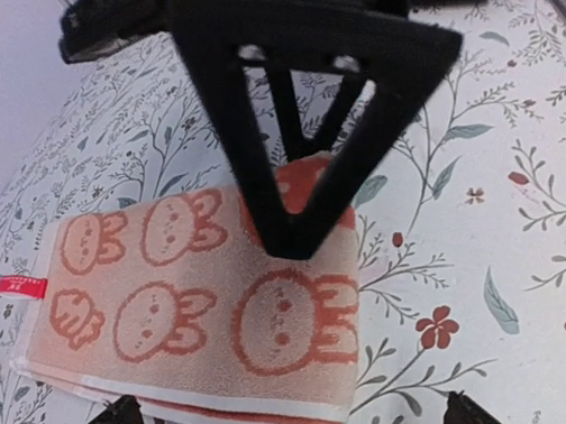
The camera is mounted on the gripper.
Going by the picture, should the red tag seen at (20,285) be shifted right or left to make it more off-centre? left
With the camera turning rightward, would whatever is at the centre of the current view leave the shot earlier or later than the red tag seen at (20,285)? later
